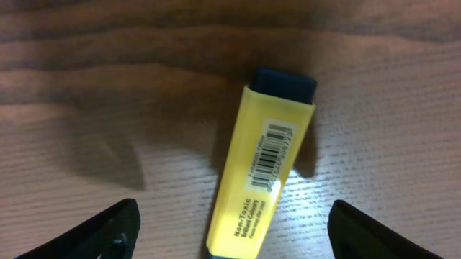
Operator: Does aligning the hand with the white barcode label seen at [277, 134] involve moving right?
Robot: yep
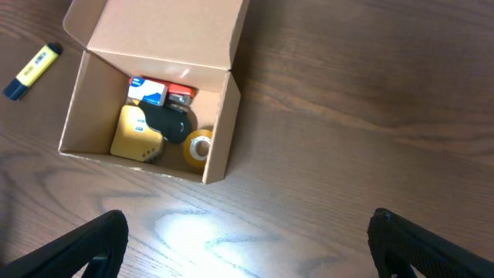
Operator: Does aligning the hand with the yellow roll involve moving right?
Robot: nope
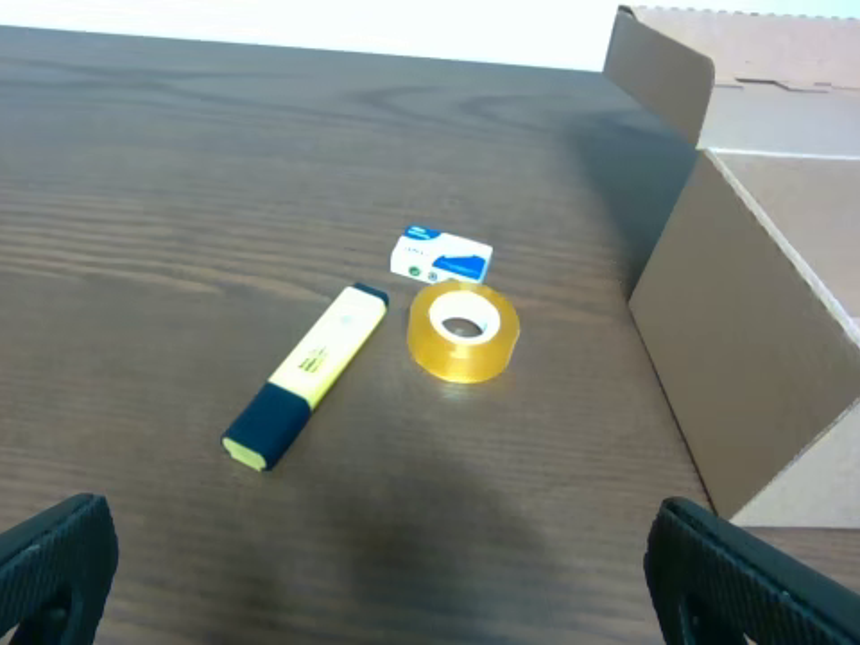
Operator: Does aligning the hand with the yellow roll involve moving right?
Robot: yep
